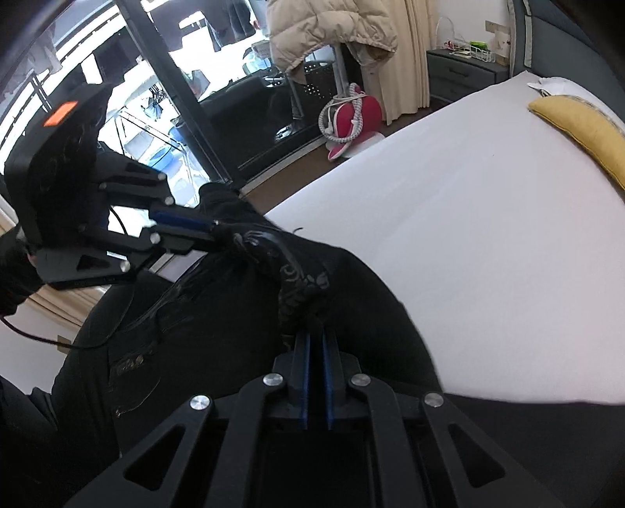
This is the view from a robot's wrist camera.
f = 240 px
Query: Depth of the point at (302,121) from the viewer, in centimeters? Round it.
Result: About 130 centimeters from the camera.
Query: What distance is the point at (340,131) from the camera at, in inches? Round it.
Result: Around 40 inches.
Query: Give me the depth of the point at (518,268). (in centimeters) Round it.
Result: Approximately 19 centimeters.
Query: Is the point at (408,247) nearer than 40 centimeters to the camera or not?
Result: Yes
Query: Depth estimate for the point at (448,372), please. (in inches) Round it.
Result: The depth is 7 inches.
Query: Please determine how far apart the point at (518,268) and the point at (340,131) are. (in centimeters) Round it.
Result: approx 107 centimeters
